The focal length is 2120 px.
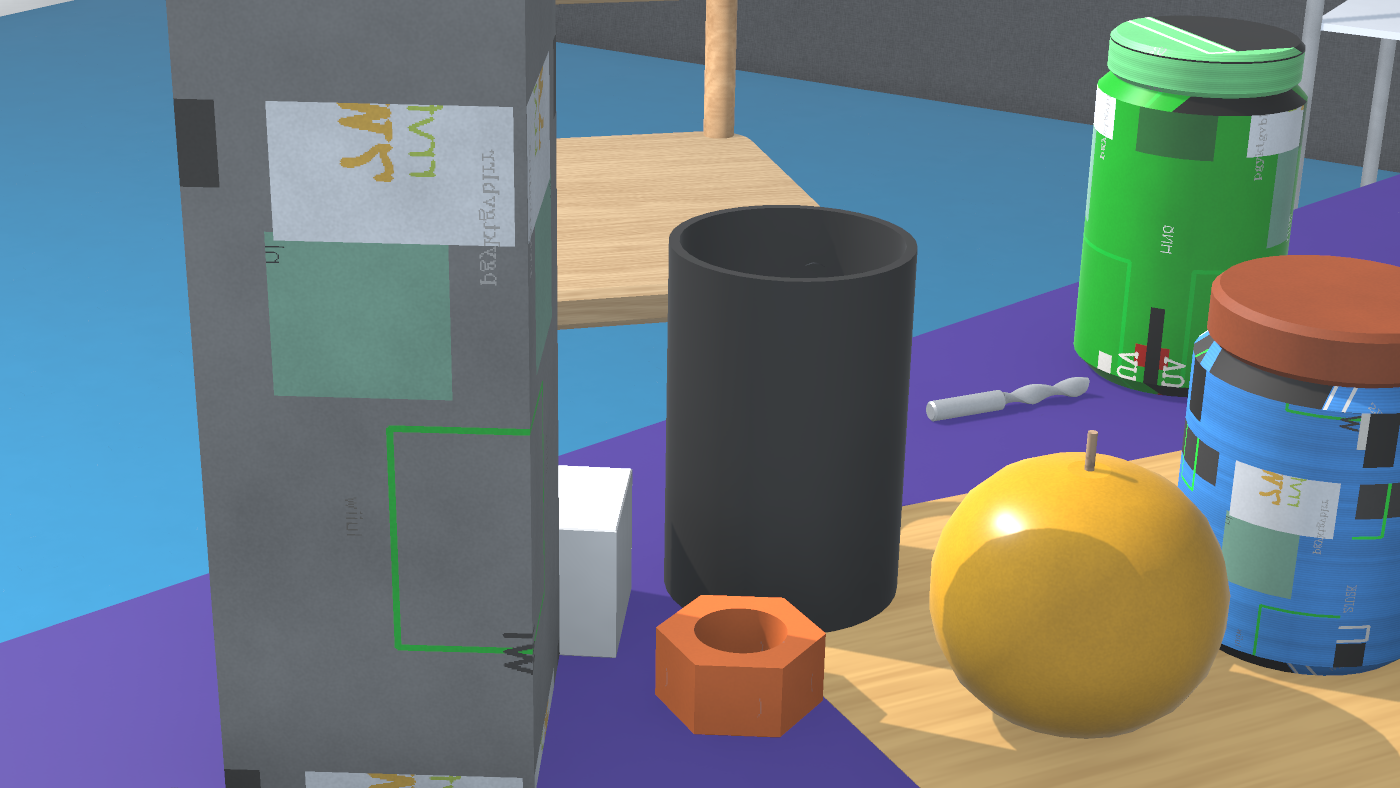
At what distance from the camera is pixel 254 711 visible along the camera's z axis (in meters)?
0.505

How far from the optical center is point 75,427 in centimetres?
243.8

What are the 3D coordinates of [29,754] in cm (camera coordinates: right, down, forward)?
(-16.7, 9.0, 52.8)

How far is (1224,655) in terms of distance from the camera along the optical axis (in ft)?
1.925

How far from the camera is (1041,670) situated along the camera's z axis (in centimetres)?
51.2

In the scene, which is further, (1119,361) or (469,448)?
(1119,361)

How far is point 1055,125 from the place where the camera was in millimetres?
3790

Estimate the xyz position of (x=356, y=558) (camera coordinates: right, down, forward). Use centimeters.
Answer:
(-7.9, 3.8, 48.9)

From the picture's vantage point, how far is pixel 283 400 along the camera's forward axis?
0.475m

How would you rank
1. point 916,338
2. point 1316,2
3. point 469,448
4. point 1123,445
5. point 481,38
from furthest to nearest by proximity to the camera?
point 1316,2
point 916,338
point 1123,445
point 469,448
point 481,38

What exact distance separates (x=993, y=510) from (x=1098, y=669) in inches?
1.85

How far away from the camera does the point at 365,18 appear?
0.442 m

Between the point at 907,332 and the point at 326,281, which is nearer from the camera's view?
the point at 326,281

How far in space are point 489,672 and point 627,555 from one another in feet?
0.347

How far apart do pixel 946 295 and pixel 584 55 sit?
4.999 ft

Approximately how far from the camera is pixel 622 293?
5.027 ft

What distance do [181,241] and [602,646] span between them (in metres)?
2.622
